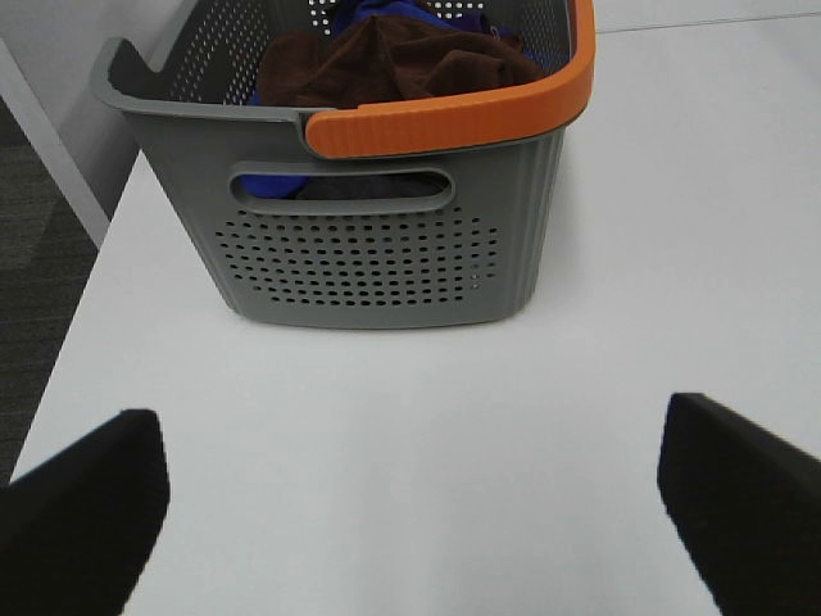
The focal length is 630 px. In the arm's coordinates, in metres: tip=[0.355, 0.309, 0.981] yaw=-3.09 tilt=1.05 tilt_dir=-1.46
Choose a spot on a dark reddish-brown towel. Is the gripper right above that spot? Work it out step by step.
Dark reddish-brown towel: at (386, 66)
Going straight down, the gripper lands: below the picture
Offset right in the picture ≈ -0.027 m
Offset up in the picture ≈ 0.371 m
Picture right, in the arm's axes = (cos(yaw), sin(yaw)) = (cos(-3.09), sin(-3.09)) = (-0.999, -0.052)
Picture up, in the arm's axes = (-sin(yaw), cos(yaw)) = (0.052, -0.999)
Move = offset right * picture right + offset up * picture up = -0.027 * (-0.999, -0.052) + 0.371 * (0.052, -0.999) = (0.046, -0.369) m
New position = tip + move = (0.355, 0.309) + (0.046, -0.369) = (0.401, -0.060) m
Distance to move = sqrt(0.046^2 + (-0.369)^2) = 0.372 m
Lined up (within 0.02 m)? 0.372 >= 0.02, so no
